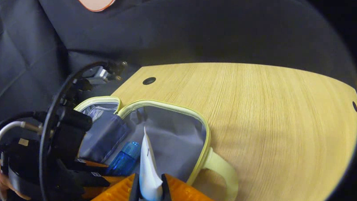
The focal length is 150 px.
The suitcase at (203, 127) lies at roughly 22.4cm from the camera.
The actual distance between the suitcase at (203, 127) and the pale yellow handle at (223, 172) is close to 9.3cm.
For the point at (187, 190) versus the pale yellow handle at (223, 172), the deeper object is the pale yellow handle at (223, 172).
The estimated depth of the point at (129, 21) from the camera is 42.3cm.
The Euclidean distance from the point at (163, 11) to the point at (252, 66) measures 35.1cm.
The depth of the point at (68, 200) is 6.6cm.
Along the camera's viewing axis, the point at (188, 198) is 8.6cm out.
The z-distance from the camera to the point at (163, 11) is 36.4cm.
